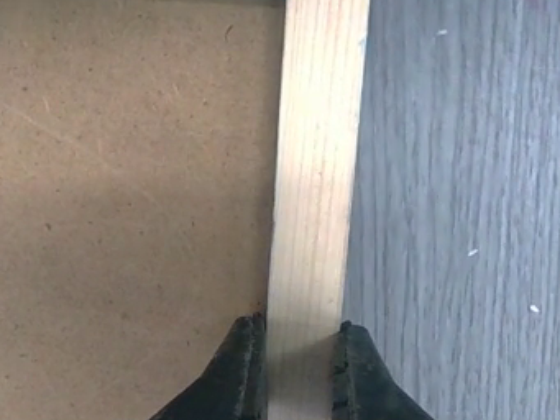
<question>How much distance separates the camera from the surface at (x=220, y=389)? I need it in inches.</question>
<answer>The surface at (x=220, y=389) appears at a camera distance of 4.0 inches.</answer>
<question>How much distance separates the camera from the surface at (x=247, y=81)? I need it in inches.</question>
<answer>The surface at (x=247, y=81) appears at a camera distance of 5.9 inches.</answer>
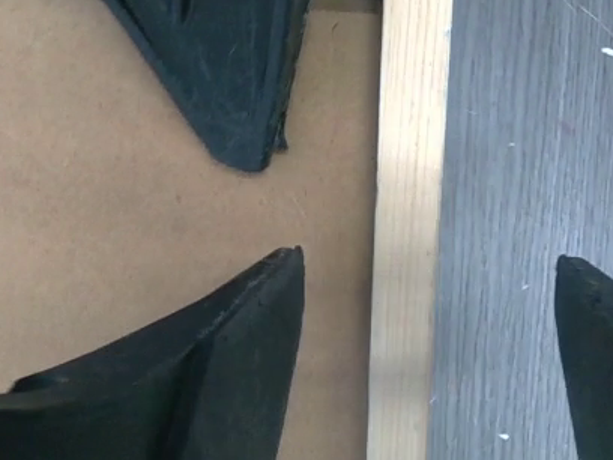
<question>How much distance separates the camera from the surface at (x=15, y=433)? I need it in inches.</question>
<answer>The surface at (x=15, y=433) appears at a camera distance of 2.2 inches.</answer>
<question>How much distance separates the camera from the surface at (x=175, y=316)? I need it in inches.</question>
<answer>The surface at (x=175, y=316) appears at a camera distance of 4.3 inches.</answer>
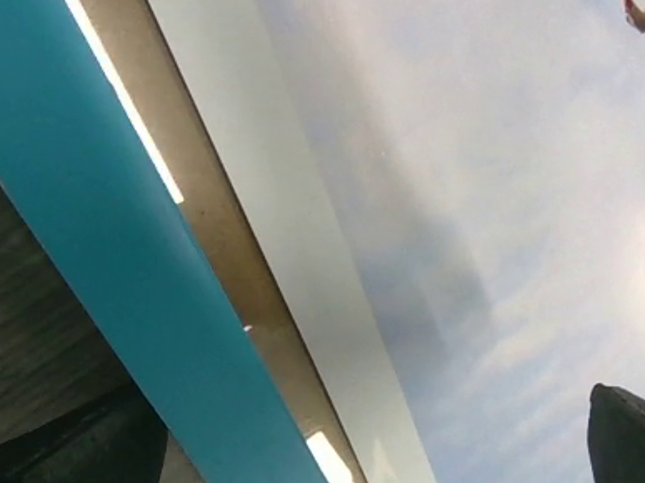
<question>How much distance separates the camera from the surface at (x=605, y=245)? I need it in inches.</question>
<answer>The surface at (x=605, y=245) appears at a camera distance of 7.3 inches.</answer>
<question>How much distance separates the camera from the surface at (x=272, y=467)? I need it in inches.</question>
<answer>The surface at (x=272, y=467) appears at a camera distance of 5.4 inches.</answer>
